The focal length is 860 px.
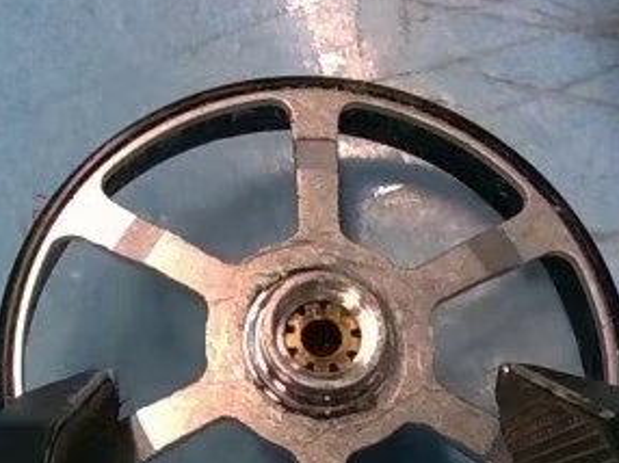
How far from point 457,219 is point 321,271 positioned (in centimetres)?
3.8

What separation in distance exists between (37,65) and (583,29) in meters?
0.097

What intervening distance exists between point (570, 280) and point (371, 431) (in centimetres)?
4.5

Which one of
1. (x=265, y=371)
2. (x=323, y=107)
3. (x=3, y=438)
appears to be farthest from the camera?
(x=323, y=107)

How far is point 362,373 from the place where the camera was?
103 mm

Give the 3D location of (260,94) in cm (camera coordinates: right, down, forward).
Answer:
(-0.7, -1.9, 12.5)

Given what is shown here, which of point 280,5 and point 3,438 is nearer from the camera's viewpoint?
point 3,438

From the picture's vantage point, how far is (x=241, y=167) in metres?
0.148

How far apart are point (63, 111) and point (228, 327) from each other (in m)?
0.072

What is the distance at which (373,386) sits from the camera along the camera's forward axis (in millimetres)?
103

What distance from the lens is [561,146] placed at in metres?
0.140

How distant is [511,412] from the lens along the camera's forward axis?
0.108 m

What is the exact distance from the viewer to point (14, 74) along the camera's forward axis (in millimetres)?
162

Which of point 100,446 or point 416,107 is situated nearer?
point 100,446

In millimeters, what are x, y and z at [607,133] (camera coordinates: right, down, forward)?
(46, -15, 140)

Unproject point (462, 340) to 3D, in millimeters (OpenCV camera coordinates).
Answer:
(23, 17, 132)

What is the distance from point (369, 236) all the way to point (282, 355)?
4.1 centimetres

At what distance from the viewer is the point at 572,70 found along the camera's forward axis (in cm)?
14.4

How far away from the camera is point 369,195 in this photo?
0.142 m

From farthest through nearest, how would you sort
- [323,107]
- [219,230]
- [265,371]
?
[219,230] > [323,107] > [265,371]

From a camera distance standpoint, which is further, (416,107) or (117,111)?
(117,111)

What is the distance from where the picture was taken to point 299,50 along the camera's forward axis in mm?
154
